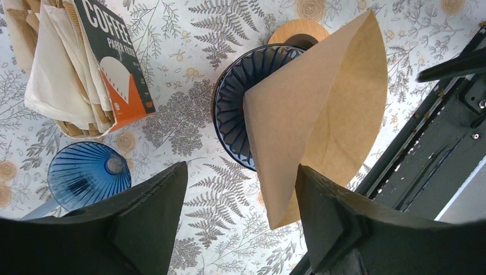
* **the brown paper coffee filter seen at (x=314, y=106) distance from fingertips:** 5.7 centimeters
